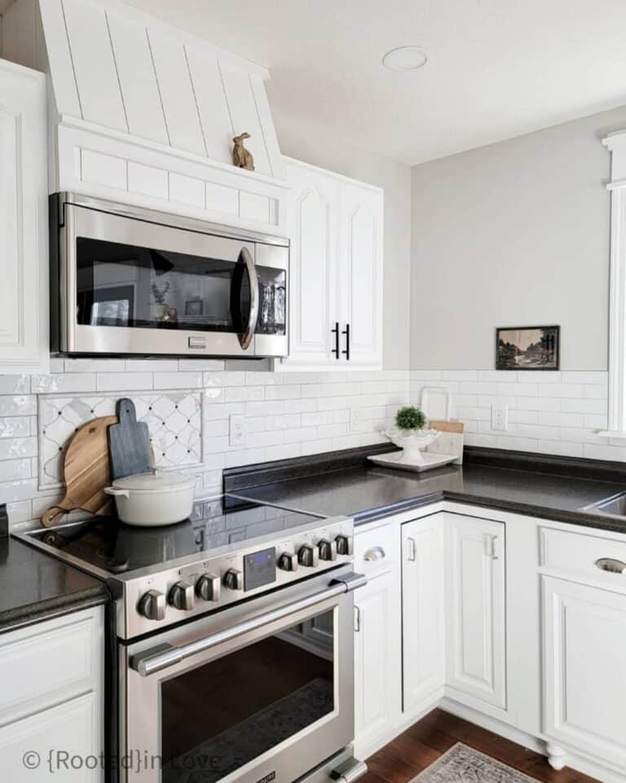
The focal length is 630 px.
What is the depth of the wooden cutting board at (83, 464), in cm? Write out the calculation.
Edge pixels: (115, 415), (43, 526)
Real span ≈ 45.0 cm
Apparent span = sqrt((115 - 43)^2 + (526 - 415)^2) = 132 px
Distance = focal length * real span / apparent span = 630 * 45.0 / 132 = 214.8 cm
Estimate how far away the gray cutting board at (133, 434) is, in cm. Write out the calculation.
Edge pixels: (125, 398), (132, 475)
Real span ≈ 27.6 cm
Apparent span = sqrt((132 - 125)^2 + (475 - 398)^2) = 77 px
Distance = focal length * real span / apparent span = 630 * 27.6 / 77 = 225.8 cm
